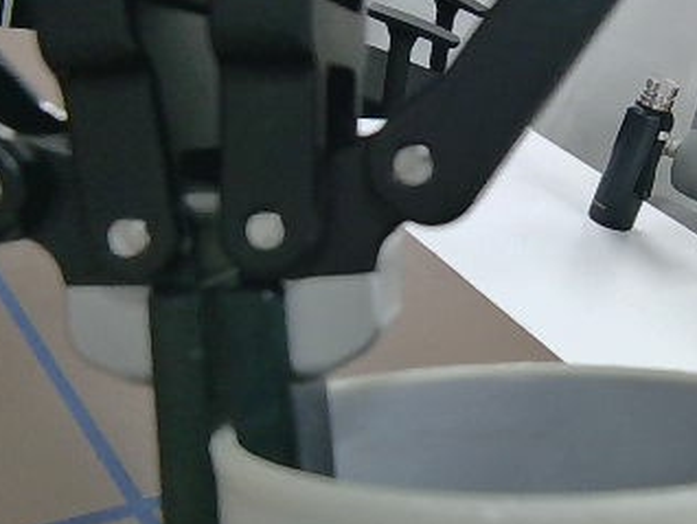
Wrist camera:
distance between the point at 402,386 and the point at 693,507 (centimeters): 7.6
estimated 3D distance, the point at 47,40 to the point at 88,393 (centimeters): 58.4
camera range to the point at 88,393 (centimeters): 68.5
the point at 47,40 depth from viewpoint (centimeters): 12.6
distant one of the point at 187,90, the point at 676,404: point at 676,404
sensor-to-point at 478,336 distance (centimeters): 86.9
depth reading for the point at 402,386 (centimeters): 16.7
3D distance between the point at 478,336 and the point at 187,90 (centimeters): 75.5
